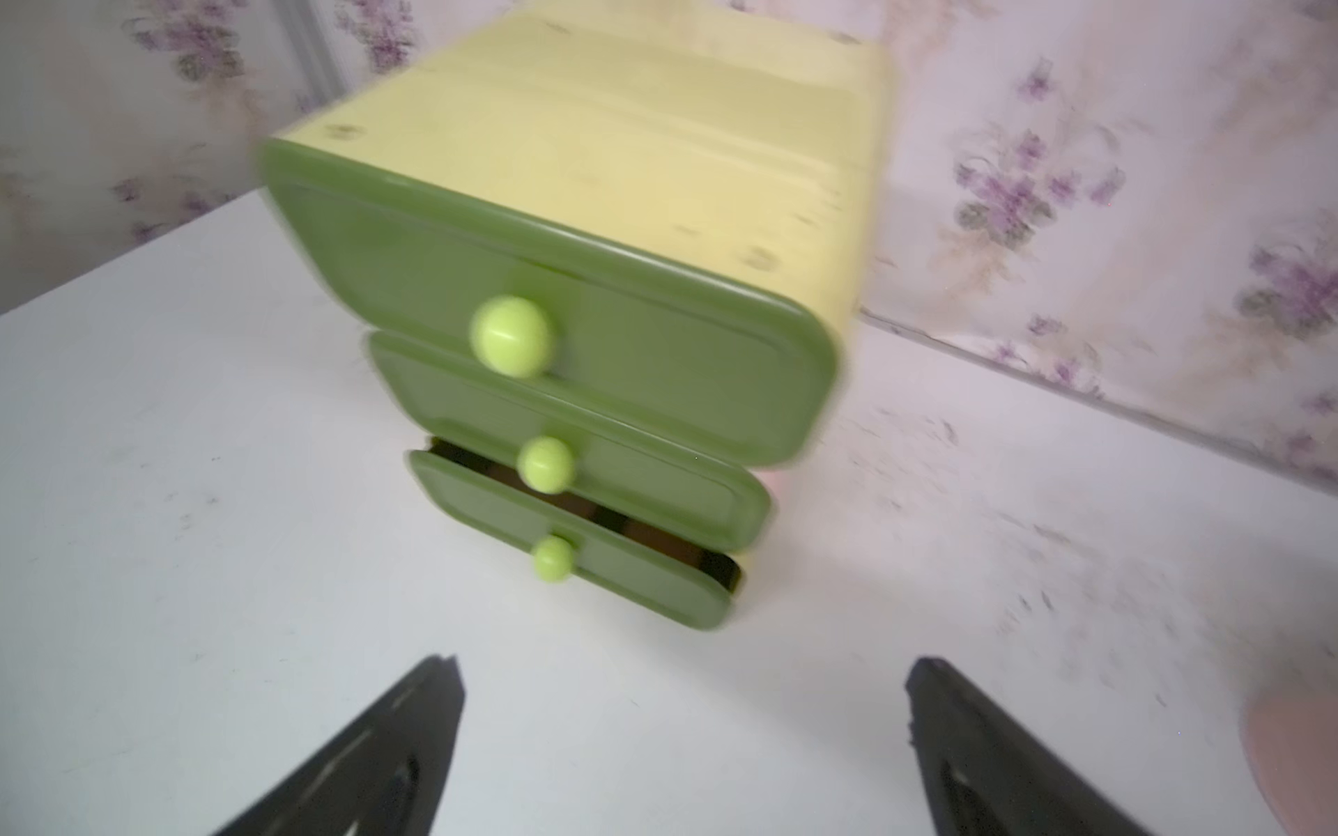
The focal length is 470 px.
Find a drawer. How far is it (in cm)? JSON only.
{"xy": [699, 497], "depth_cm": 20.6}
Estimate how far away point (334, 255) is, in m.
0.174
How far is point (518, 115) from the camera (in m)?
0.174
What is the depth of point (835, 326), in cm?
13.2
